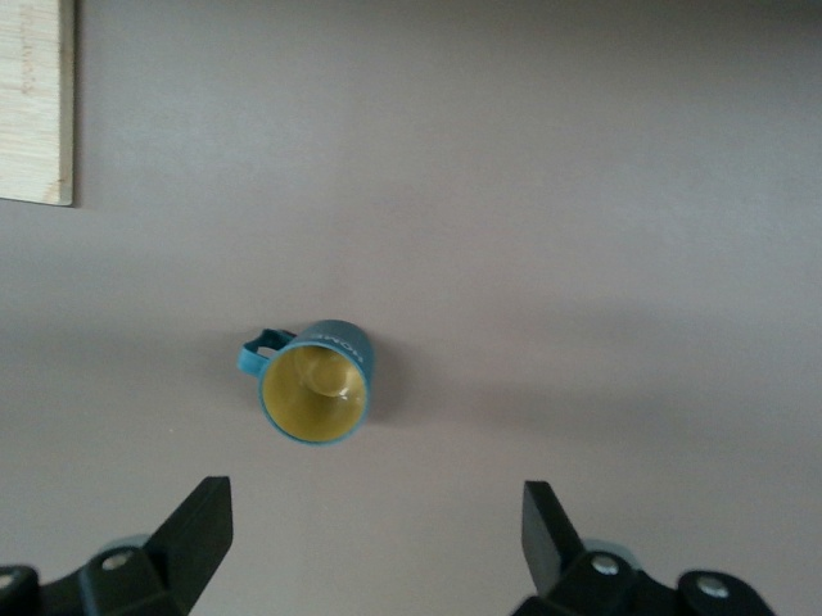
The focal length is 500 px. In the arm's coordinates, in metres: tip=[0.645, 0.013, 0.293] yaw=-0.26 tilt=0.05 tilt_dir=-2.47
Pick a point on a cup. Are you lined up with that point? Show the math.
Cup: pixel (315, 379)
Spot straight below the gripper: (409, 324)
Error right in the picture ≈ -0.090 m
Error up in the picture ≈ -0.052 m
Picture right, in the arm's axes = (cos(yaw), sin(yaw)) = (cos(-0.26), sin(-0.26)) = (0.966, -0.257)
Picture up, in the arm's axes = (-sin(yaw), cos(yaw)) = (0.257, 0.966)
Move = error right × picture right + error up × picture up = -0.090 × (0.966, -0.257) + (-0.052) × (0.257, 0.966) = (-0.100, -0.027) m
Target = tip + move = (0.645, 0.013) + (-0.100, -0.027) = (0.545, -0.014) m
Distance to move = √((-0.100)² + (-0.027)²) = 0.104 m
Lined up (within 0.02 m)? 0.104 ≥ 0.02, so no
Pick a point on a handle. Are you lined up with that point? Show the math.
Handle: pixel (272, 339)
Spot straight below the gripper: (409, 324)
Error right in the picture ≈ -0.122 m
Error up in the picture ≈ -0.010 m
Picture right, in the arm's axes = (cos(yaw), sin(yaw)) = (cos(-0.26), sin(-0.26)) = (0.966, -0.257)
Picture up, in the arm's axes = (-sin(yaw), cos(yaw)) = (0.257, 0.966)
Move = error right × picture right + error up × picture up = -0.122 × (0.966, -0.257) + (-0.010) × (0.257, 0.966) = (-0.120, 0.022) m
Target = tip + move = (0.645, 0.013) + (-0.120, 0.022) = (0.525, 0.035) m
Distance to move = √((-0.120)² + 0.022²) = 0.122 m
Lined up (within 0.02 m)? 0.122 ≥ 0.02, so no
